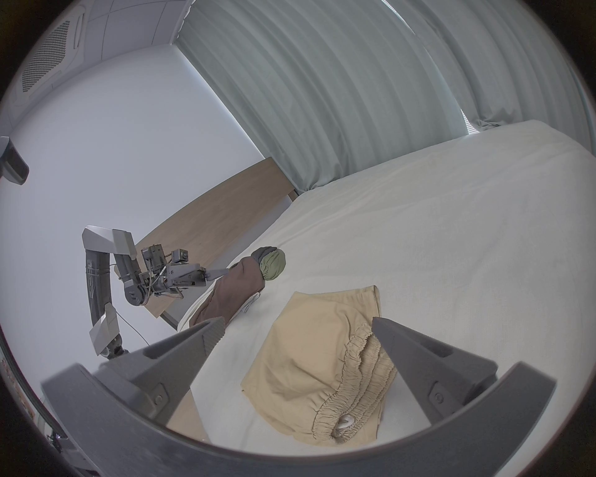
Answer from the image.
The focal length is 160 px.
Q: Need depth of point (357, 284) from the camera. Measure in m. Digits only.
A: 0.328
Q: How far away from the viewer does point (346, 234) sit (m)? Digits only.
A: 0.512
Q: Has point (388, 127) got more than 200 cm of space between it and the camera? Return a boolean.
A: false
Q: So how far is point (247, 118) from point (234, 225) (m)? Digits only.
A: 0.987
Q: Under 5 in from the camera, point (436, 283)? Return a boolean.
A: false
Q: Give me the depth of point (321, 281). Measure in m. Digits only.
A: 0.407
